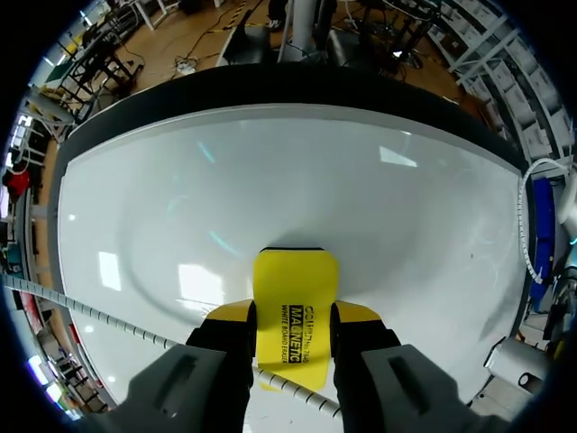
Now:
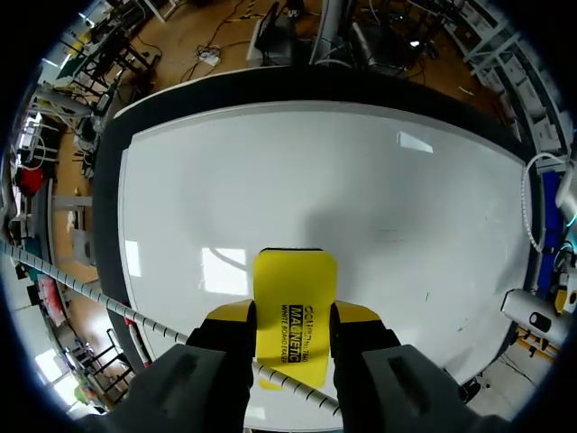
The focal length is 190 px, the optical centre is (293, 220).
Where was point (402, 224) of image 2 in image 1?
hidden
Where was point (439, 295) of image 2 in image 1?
hidden
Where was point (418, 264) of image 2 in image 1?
hidden
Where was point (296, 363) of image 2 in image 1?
moved
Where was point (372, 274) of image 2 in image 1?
hidden
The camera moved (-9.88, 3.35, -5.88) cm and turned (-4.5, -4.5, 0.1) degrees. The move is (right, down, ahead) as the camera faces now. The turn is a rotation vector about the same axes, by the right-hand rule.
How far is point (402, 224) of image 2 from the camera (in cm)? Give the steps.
In image 1: hidden, so can't triangulate
Estimated depth ≈ 19.1 cm
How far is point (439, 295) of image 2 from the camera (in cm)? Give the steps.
In image 1: hidden, so can't triangulate
Estimated depth ≈ 19.1 cm
